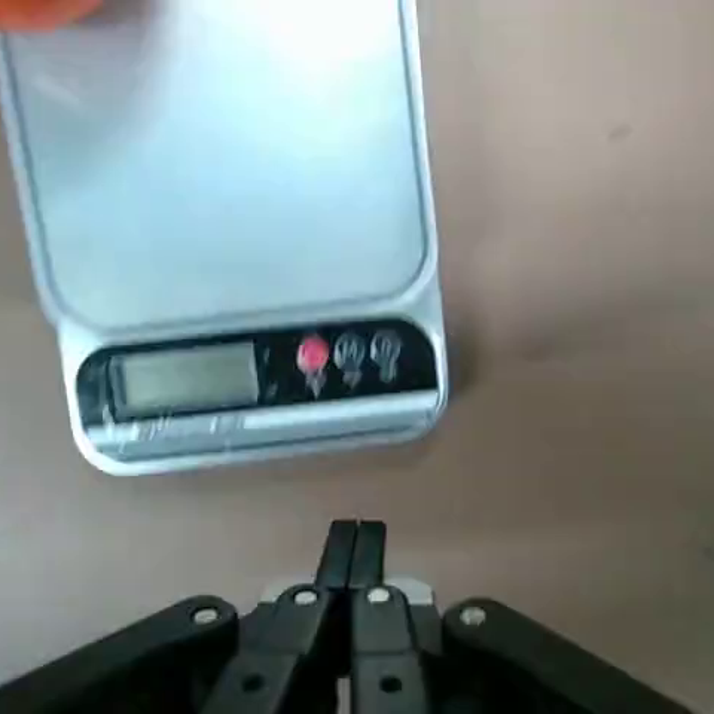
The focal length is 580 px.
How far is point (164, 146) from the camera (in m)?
0.202
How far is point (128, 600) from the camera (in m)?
0.253
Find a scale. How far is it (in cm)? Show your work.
Pixel: (234, 240)
Endpoints: (28, 251), (432, 198)
Size in pixels = √((432 - 28)² + (251 - 198)²) = 407 px
Real size ≈ 14.5 cm
Depth = focal length × real size / size in pixels = 580 × 14.5 / 407 = 20.7 cm
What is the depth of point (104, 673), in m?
0.088
